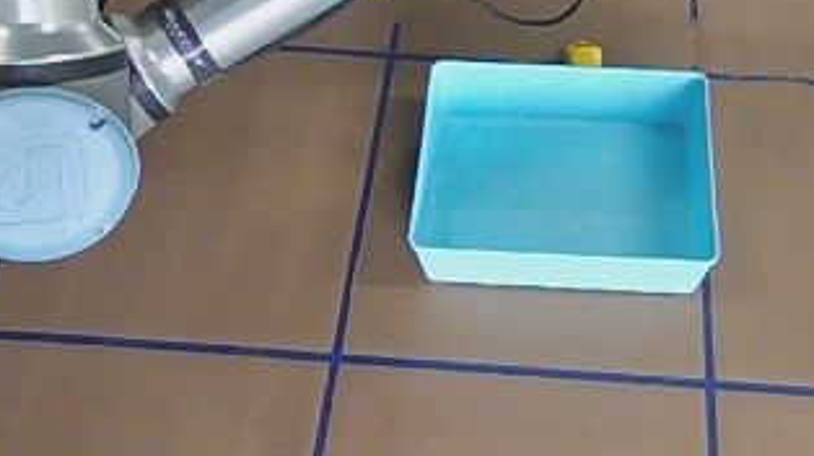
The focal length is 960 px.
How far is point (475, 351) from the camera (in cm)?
102.7
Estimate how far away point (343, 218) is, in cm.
111.8
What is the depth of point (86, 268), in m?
1.087
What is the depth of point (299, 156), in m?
1.167
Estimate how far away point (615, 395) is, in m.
1.002
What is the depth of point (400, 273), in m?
1.081
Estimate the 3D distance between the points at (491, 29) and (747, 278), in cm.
45.9
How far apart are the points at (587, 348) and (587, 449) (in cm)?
10.5
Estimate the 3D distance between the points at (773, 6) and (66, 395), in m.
0.979
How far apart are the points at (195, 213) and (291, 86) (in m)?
0.202
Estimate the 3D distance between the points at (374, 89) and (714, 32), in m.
0.455
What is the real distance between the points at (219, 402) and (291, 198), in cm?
24.4
